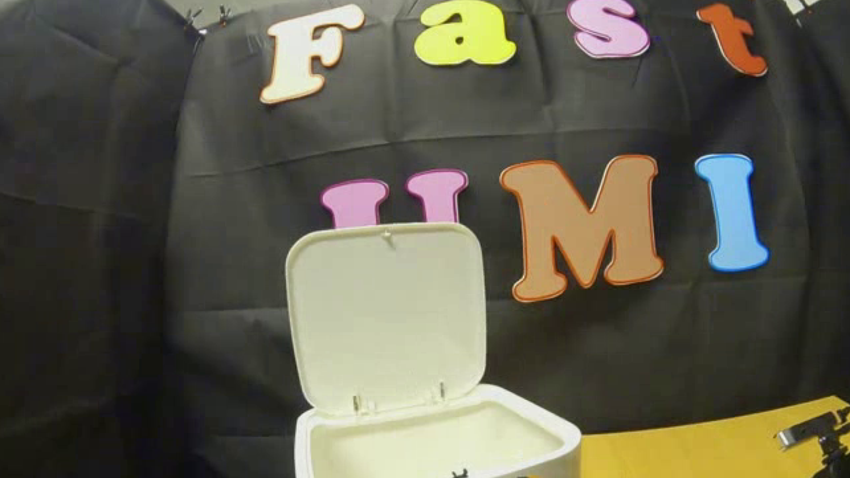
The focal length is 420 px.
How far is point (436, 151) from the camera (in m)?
0.789
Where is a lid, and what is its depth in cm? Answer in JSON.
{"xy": [384, 281], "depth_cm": 37.2}
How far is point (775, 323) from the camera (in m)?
0.683
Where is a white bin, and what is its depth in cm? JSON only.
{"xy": [420, 440], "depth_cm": 39.2}
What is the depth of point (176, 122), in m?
0.861
